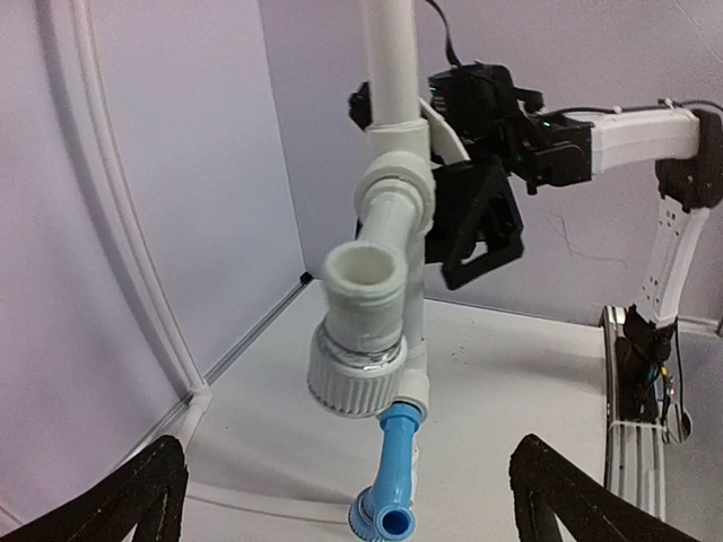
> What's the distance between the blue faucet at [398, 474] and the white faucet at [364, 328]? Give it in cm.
12.4 cm
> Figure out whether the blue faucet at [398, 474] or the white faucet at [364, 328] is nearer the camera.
The white faucet
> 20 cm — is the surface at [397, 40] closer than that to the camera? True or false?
True
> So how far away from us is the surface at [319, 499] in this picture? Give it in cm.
47.6 cm
